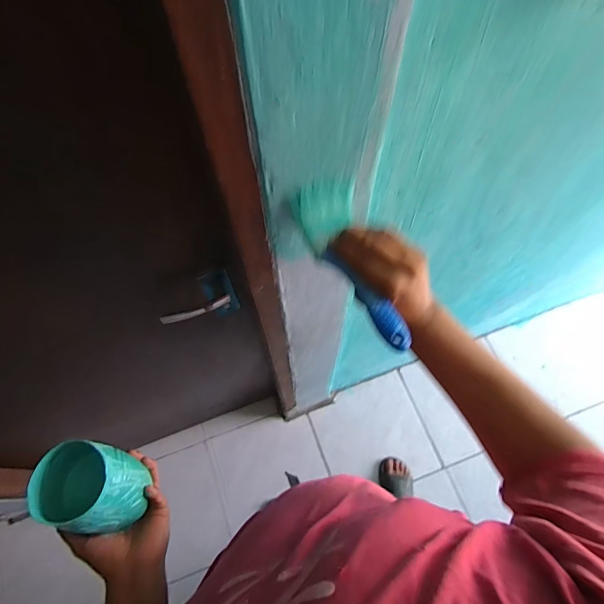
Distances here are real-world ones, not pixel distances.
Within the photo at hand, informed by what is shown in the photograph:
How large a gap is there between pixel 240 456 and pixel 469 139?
4.031 ft

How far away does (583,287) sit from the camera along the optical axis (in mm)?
1411

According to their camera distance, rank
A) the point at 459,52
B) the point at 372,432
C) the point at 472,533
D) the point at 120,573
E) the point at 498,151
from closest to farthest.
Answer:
the point at 472,533, the point at 459,52, the point at 120,573, the point at 498,151, the point at 372,432

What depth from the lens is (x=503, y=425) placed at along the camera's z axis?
1.349 ft

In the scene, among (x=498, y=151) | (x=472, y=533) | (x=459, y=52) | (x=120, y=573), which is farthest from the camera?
(x=498, y=151)

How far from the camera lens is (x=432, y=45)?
1.126 feet

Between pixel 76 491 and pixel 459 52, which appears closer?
pixel 459 52

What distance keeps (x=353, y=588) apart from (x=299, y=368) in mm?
779

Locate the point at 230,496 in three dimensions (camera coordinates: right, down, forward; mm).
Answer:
(-236, 644, 1323)

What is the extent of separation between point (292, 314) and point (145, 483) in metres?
0.34

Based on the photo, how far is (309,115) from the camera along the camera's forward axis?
0.34m

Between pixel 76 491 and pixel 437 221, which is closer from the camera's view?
pixel 76 491

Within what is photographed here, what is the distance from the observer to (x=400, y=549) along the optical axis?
26.1cm

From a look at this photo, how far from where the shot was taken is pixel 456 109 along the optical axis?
0.42 metres

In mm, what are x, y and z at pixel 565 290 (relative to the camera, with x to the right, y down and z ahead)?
(913, -40, 1390)

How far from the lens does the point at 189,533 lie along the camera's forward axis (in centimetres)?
129.5

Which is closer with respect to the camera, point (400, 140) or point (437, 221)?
point (400, 140)

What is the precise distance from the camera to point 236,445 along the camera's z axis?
55.12 inches

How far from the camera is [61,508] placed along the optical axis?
44.7cm

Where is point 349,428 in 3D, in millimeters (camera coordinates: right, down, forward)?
(173, 458, 1454)

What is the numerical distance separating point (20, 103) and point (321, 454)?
49.60 inches

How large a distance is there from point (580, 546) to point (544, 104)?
451 mm

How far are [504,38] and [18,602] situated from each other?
1.83m
